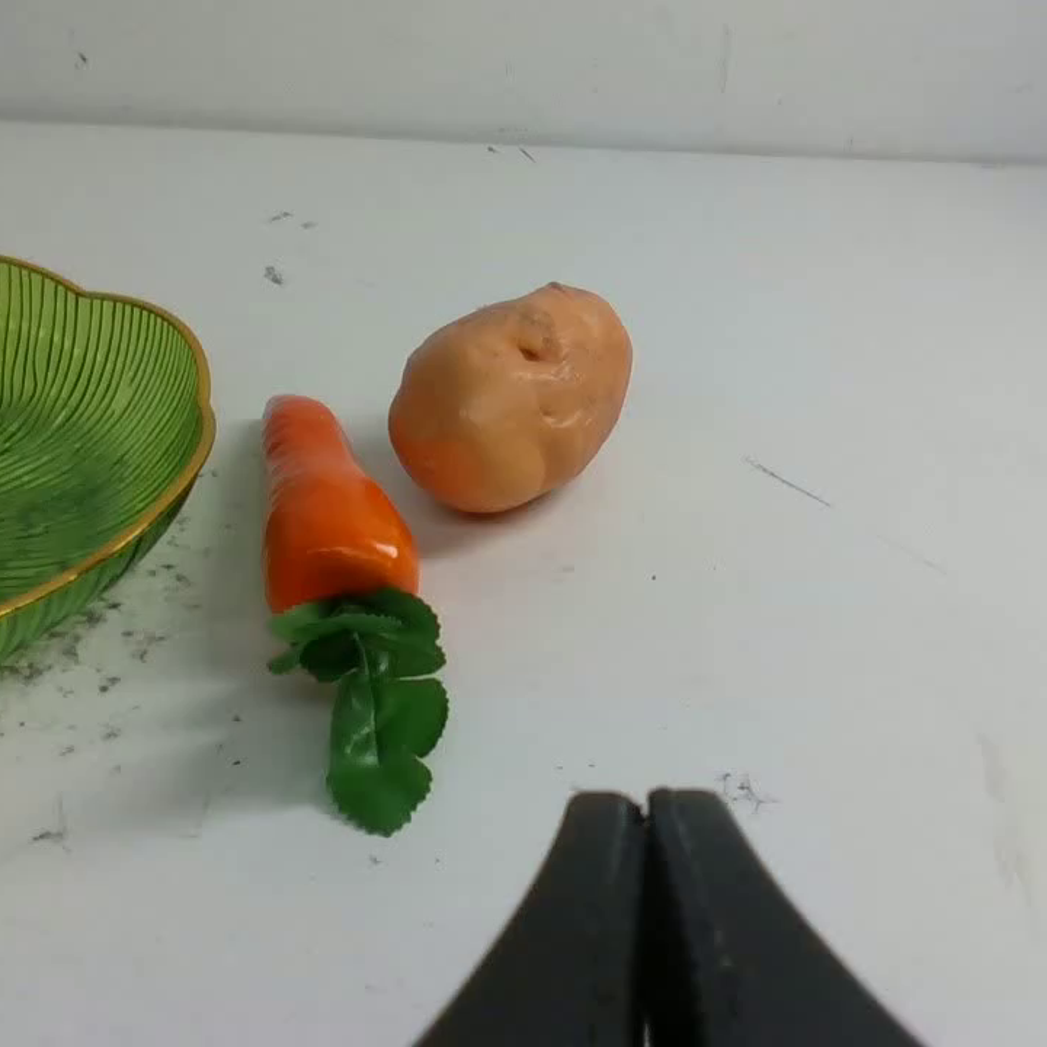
Check whether the rounder-looking tan toy potato measures more than 160 mm from side to side. Reply YES or NO.

NO.

What's the range from the camera to the rounder-looking tan toy potato? In mm, please.

Approximately 384 mm.

